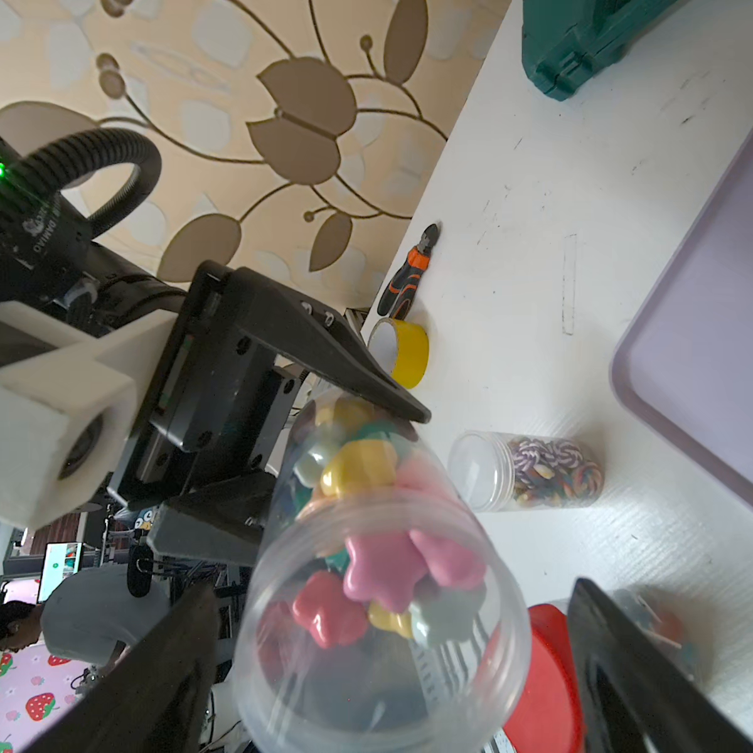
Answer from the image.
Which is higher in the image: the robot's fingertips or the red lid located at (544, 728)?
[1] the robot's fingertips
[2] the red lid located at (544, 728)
1
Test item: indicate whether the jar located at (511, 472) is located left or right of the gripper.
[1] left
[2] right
2
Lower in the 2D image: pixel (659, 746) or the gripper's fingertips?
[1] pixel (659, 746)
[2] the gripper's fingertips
1
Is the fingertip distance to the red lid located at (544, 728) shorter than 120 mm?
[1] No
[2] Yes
1
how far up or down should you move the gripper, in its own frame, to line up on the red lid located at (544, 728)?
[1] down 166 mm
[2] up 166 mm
1
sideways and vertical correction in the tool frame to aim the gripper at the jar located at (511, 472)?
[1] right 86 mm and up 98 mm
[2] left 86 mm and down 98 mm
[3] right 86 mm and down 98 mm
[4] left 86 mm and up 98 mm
3
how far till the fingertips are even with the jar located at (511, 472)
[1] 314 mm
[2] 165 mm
2
